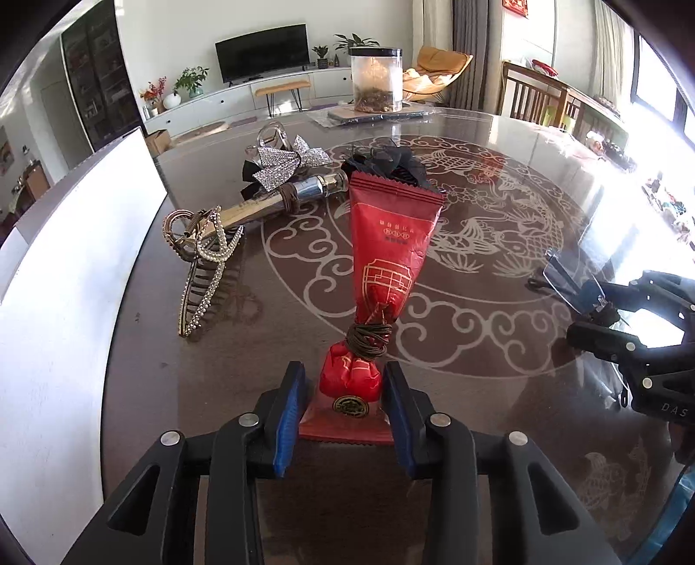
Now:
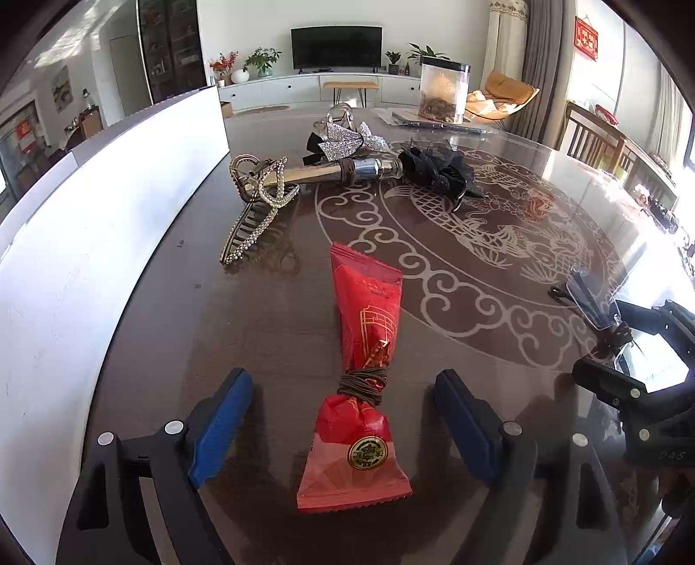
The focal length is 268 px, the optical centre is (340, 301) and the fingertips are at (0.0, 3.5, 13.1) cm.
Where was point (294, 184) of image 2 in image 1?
[236, 226]
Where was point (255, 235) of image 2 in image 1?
[207, 298]
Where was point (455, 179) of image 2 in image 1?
[407, 180]
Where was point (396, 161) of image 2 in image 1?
[340, 173]
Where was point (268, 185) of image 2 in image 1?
[209, 235]
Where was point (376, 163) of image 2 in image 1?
[319, 181]
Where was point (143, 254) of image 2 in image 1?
[103, 338]
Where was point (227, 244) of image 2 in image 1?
[182, 313]
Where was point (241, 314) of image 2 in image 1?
[215, 389]
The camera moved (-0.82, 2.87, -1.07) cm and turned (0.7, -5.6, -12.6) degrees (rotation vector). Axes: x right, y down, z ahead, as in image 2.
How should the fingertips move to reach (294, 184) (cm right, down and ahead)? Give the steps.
Same point in image 1: (236, 226)
Lens distortion: too large to triangulate
Estimated depth ≈ 20.6 cm
Right of the camera ≈ -3.8 cm
Down from the camera ≈ -9.8 cm
Offset = (right, down, depth) − fingertips = (-3.8, -9.8, 20.6) − (0.0, 3.5, 13.1) = (-3.8, -13.3, 7.5) cm
Between the fingers? no
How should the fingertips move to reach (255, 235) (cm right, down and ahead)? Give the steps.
Same point in image 1: (207, 298)
Lens distortion: small
With the camera's turn undone = (207, 298) rotated by (-0.7, 5.6, 12.6) degrees = (241, 276)
Disparity in y = 276 − 235 = 41 px
Pixels from centre = 276 − 301 = -25 px
Depth = (focal length × move down − pixels from centre × move ahead) / disparity = (268 × 2.87 − (-25) × (-1.07)) / 41 = (769.16 − 26.75) / 41 = 742.41 / 41 = 18.1 cm
Right of the camera ≈ -6.1 cm
Down from the camera ≈ -4.8 cm
Offset = (right, down, depth) − fingertips = (-6.1, -4.8, 18.1) − (0.0, 3.5, 13.1) = (-6.1, -8.3, 5.0) cm
Between the fingers? no
